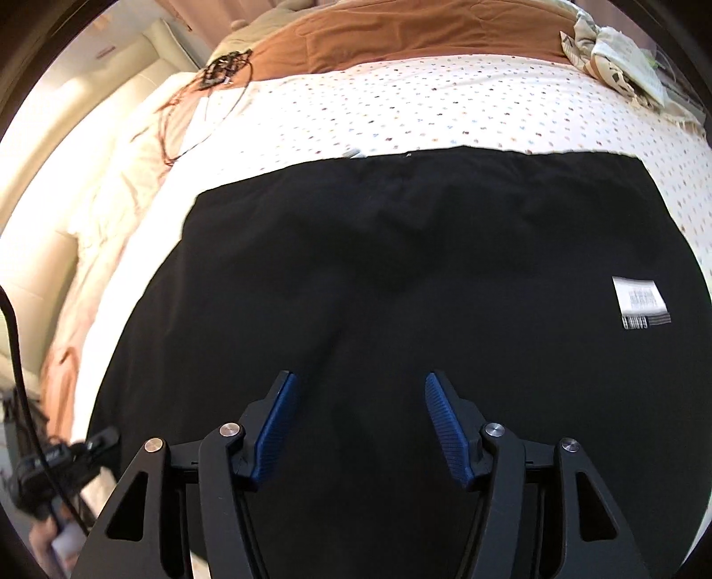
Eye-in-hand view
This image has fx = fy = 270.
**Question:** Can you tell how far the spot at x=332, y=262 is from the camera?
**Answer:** Its depth is about 18.3 cm.

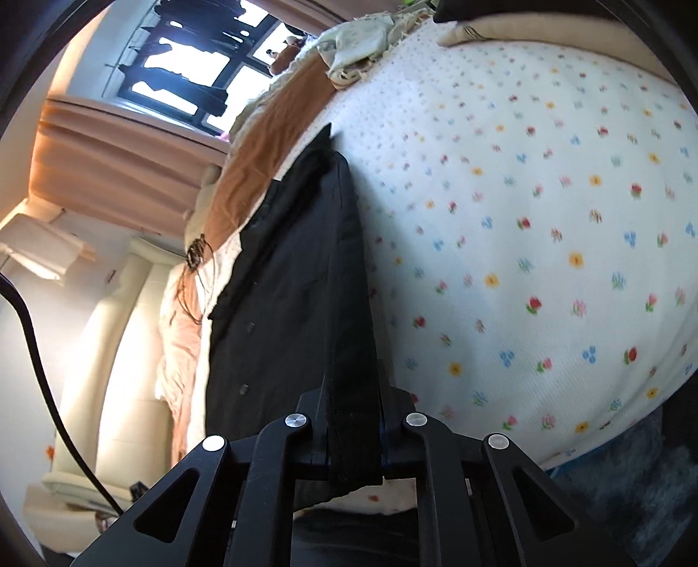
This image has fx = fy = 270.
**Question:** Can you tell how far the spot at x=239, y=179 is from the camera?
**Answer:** Its depth is about 82.8 cm.

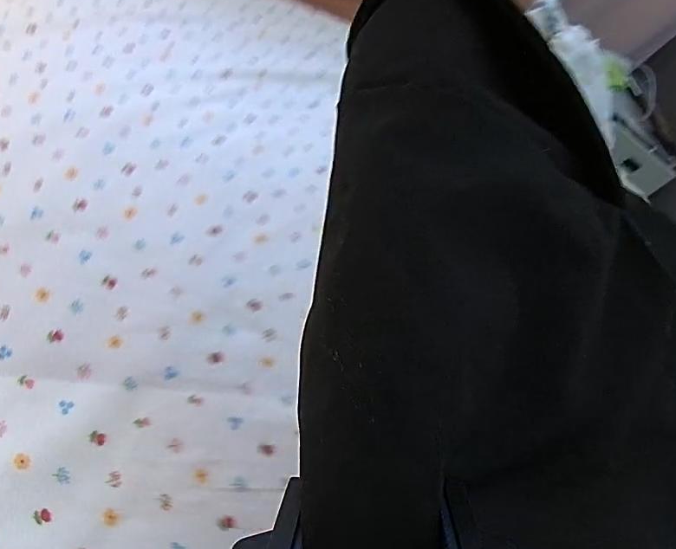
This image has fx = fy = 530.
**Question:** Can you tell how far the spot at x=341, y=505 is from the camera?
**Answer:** Its depth is about 9.4 cm.

